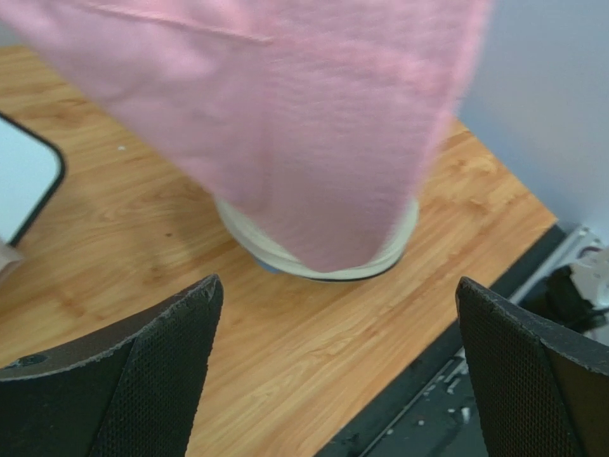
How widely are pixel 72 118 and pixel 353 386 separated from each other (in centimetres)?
52.5

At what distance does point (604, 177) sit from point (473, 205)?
0.265m

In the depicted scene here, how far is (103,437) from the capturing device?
76mm

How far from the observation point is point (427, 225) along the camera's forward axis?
677 millimetres

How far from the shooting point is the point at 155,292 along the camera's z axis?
1.638ft

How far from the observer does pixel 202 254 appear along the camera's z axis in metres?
0.541

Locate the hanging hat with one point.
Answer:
(290, 124)

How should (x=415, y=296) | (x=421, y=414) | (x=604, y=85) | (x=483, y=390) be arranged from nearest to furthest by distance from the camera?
(x=483, y=390)
(x=421, y=414)
(x=415, y=296)
(x=604, y=85)

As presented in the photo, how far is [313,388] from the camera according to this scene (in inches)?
19.14

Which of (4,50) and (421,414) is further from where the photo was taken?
(4,50)

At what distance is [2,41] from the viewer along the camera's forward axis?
629mm

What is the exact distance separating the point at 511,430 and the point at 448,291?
55.4cm

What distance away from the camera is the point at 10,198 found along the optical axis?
37.8cm

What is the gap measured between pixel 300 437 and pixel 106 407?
42.9 centimetres

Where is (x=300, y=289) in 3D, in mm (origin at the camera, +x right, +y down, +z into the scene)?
(-4, 81, 552)

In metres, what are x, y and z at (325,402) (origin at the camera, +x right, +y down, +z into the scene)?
(0.026, 0.205, 0.481)

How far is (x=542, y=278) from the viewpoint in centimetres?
68.4

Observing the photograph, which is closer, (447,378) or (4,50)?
(447,378)
